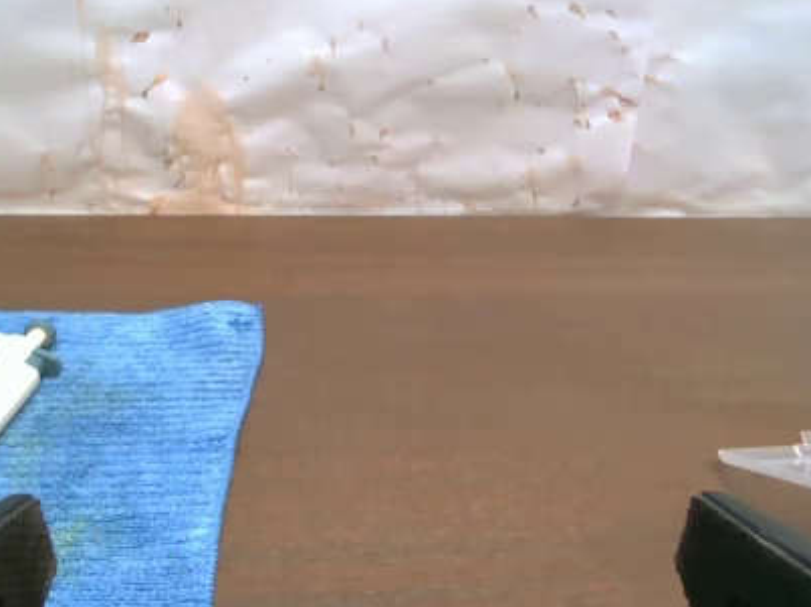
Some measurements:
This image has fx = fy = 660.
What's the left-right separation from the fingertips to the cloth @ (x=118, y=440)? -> Left 139 millimeters
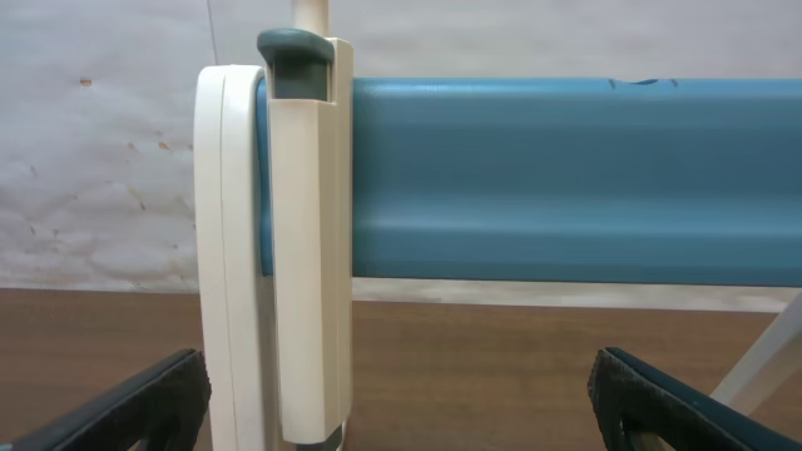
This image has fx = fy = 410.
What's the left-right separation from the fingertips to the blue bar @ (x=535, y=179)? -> Right 47 millimeters
